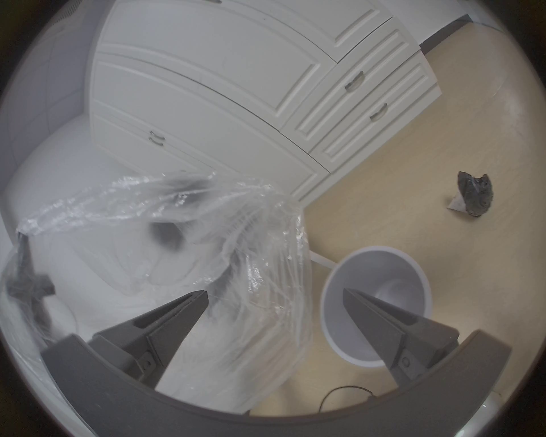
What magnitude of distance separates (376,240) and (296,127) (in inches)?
23.32

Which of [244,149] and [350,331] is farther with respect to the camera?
[244,149]

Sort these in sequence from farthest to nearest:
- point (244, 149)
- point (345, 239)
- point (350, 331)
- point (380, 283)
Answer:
point (244, 149) → point (345, 239) → point (380, 283) → point (350, 331)

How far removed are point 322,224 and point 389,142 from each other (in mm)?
571

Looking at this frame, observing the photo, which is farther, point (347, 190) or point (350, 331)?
point (347, 190)

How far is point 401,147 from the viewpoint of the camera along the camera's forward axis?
0.51 meters

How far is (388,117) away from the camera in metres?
0.50

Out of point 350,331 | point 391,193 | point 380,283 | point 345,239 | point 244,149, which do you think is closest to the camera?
point 350,331

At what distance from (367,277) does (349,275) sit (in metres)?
0.06

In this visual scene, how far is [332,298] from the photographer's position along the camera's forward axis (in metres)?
0.32

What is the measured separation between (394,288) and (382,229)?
225 mm

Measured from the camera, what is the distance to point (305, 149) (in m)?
0.70

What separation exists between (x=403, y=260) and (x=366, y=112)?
663 mm

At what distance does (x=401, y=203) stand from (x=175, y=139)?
44.80 inches

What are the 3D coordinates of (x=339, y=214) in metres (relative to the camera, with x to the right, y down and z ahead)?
(0.336, -0.024, 0.719)

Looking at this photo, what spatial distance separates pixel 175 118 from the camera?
23.23 inches

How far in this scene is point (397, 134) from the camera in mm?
541

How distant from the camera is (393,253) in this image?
8.83 inches

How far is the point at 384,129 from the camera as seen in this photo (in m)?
0.56

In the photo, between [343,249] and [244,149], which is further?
[244,149]

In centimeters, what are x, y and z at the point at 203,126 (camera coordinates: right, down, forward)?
(-35.8, -46.9, 63.3)

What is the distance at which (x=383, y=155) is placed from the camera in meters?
0.59

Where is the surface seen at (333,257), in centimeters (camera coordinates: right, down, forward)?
(27.0, 17.6, 63.0)
